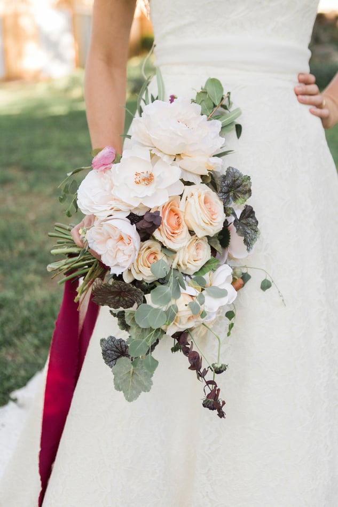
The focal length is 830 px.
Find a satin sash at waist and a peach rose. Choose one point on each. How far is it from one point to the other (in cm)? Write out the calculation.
Satin sash at waist: at (235, 55), depth ≈ 141.0 cm
Peach rose: at (172, 225), depth ≈ 124.7 cm
Offset across the image ≈ 31.3 cm
Depth offset = 141.0 - 124.7 = 16.3 cm
Distance = sqrt(offset across the image^2 + depth offset^2) = sqrt(31.3^2 + 16.3^2) = 35.3 cm
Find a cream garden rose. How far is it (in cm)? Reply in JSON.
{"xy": [115, 243], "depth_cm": 123.3}
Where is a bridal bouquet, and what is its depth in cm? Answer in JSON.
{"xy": [163, 236], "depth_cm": 123.9}
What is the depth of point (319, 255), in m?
1.432
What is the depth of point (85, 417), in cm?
148.4
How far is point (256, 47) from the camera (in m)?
1.406
